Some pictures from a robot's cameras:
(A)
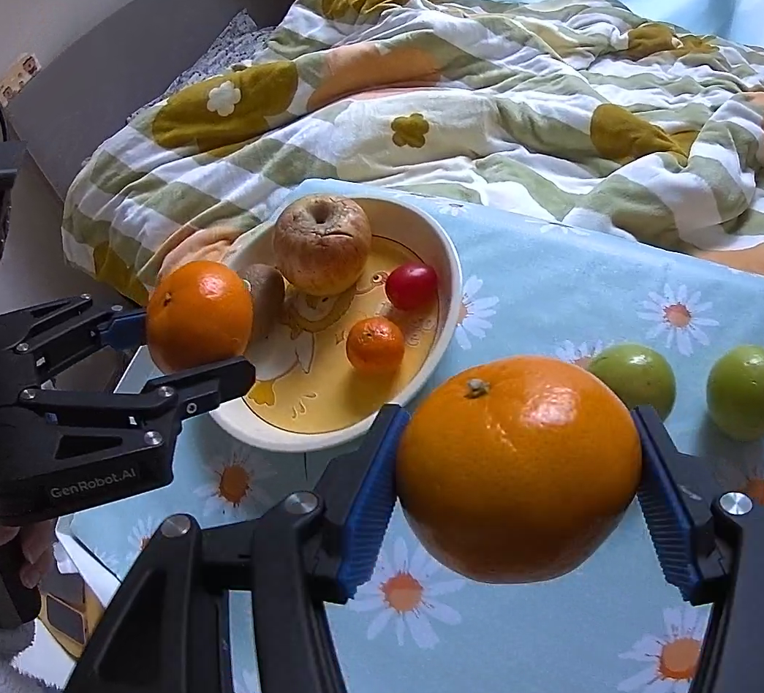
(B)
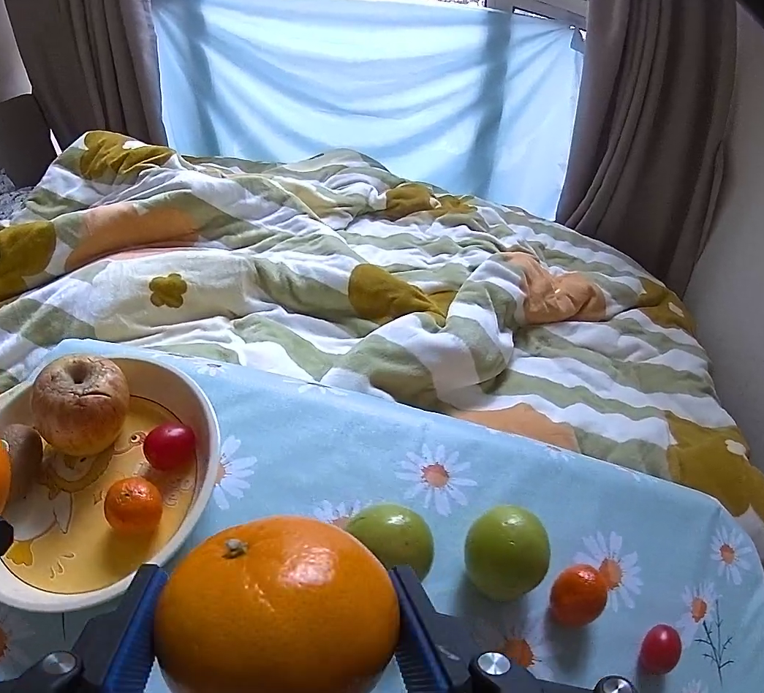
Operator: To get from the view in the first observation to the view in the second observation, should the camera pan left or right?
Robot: Right.
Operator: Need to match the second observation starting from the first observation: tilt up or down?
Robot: Up.
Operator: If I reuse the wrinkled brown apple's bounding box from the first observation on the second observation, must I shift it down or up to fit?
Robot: Down.
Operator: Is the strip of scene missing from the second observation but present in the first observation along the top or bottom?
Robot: Bottom.
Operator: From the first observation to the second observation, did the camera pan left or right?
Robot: Right.
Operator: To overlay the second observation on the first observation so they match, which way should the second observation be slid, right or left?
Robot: Right.
